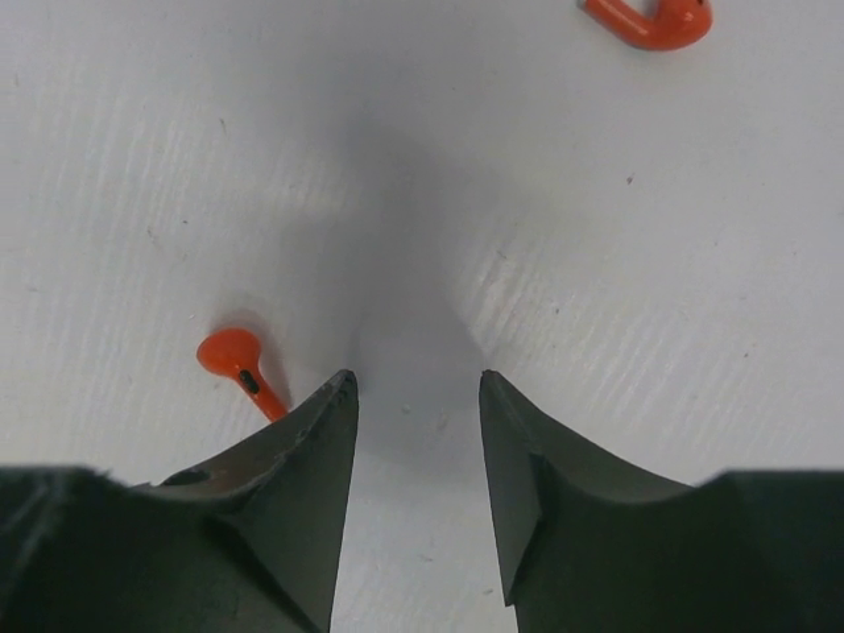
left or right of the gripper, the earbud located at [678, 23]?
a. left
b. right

b. right

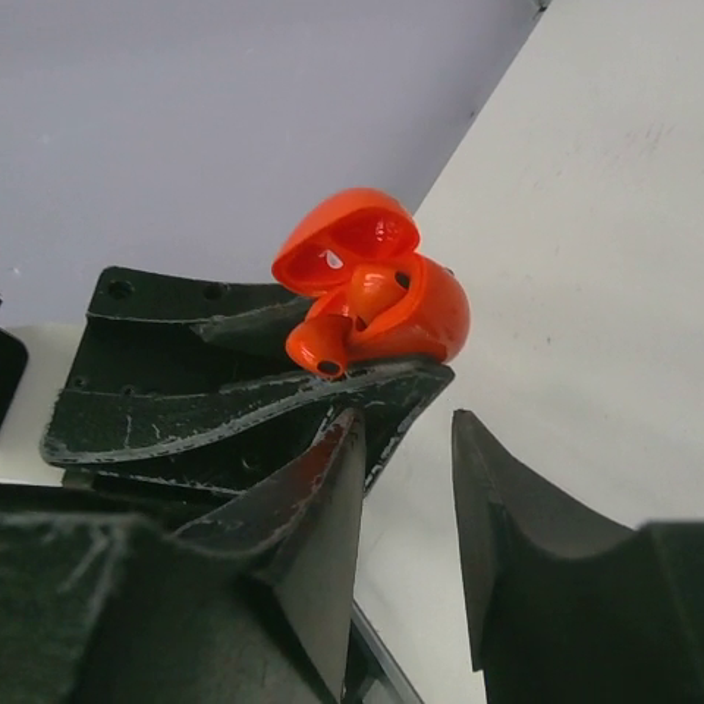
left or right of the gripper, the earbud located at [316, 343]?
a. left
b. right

a. left

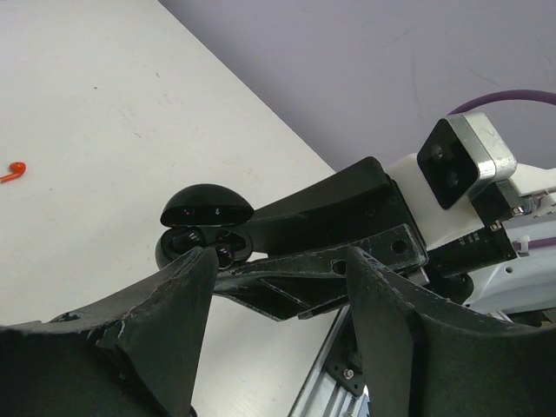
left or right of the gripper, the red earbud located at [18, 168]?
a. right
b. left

b. left

